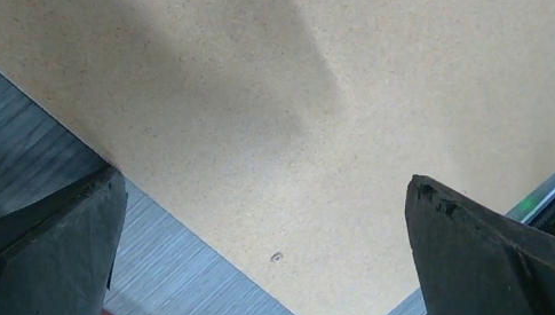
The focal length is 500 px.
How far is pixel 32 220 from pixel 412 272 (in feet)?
0.762

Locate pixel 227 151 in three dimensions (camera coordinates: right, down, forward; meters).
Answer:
(-0.017, -0.002, 0.165)

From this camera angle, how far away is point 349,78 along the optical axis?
0.176m

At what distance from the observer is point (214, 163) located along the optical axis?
0.539 feet

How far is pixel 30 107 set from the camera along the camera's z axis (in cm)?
12.4

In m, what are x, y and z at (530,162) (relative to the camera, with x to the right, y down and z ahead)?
(0.149, 0.002, 0.291)

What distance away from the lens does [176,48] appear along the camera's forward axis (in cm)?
13.5

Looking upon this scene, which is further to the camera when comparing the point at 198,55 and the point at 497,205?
the point at 497,205

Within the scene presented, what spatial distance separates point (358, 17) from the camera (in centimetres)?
16.2

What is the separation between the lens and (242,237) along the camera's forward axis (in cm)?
19.3

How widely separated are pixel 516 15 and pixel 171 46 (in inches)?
6.17

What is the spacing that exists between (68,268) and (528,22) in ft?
0.689

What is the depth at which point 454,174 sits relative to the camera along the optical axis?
0.819ft

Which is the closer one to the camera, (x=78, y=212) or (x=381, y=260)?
(x=78, y=212)

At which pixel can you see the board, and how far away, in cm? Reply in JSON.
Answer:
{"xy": [301, 14], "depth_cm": 14.9}

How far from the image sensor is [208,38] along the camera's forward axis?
138 millimetres

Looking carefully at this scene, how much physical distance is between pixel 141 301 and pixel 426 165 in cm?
13.7

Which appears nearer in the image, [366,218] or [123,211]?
[123,211]
